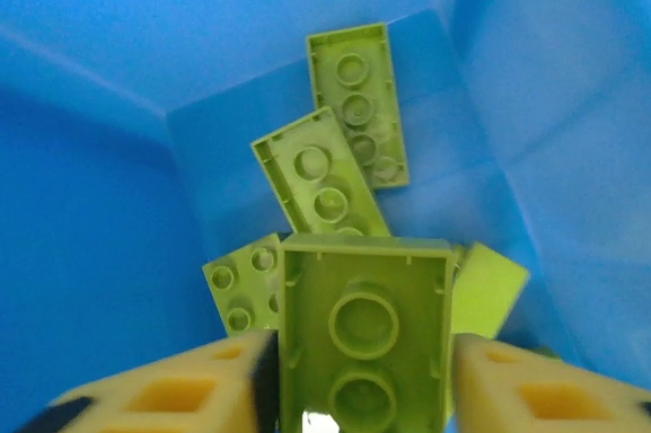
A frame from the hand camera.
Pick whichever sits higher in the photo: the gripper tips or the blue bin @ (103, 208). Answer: the blue bin @ (103, 208)
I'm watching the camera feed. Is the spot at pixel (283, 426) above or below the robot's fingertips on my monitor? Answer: below
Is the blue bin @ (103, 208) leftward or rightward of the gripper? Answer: left
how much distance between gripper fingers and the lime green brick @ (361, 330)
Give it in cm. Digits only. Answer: 1.2
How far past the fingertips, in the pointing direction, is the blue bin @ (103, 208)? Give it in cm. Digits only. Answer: 4.7
